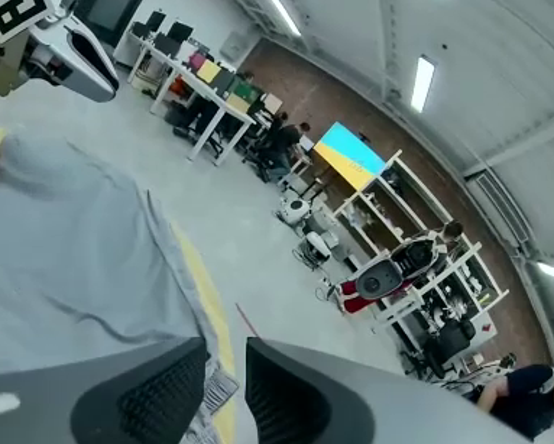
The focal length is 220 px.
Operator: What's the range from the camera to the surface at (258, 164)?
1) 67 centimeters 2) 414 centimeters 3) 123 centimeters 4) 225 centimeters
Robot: 2) 414 centimeters
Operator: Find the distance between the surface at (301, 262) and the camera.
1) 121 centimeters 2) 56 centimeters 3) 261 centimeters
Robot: 3) 261 centimeters
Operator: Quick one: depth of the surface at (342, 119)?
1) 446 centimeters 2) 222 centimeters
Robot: 1) 446 centimeters
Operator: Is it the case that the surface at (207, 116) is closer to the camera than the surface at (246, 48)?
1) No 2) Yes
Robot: 2) Yes
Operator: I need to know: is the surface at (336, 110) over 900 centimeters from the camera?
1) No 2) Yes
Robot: 1) No
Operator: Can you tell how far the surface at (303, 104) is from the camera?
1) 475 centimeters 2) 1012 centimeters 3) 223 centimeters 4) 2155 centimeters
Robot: 1) 475 centimeters
